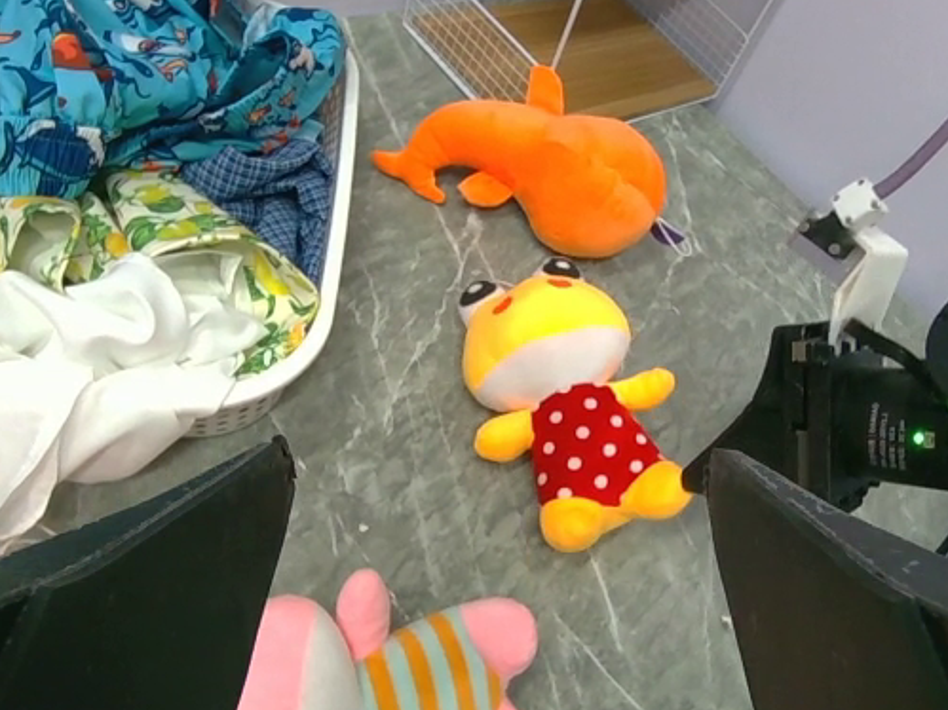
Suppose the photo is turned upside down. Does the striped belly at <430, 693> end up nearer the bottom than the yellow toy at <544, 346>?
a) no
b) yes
a)
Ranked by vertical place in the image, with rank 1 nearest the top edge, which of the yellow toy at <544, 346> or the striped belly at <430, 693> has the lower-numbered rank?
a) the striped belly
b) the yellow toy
b)
